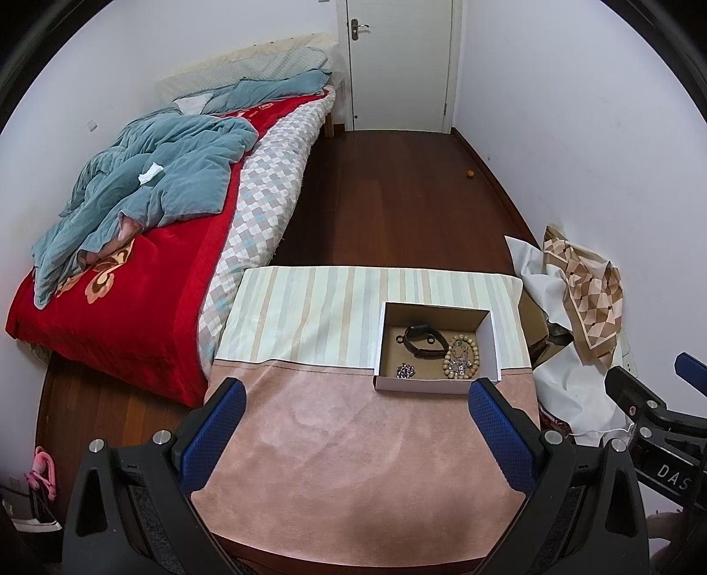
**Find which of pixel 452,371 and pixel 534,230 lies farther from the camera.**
pixel 534,230

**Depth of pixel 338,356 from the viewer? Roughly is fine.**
44 centimeters

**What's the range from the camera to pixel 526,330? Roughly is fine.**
79 centimeters

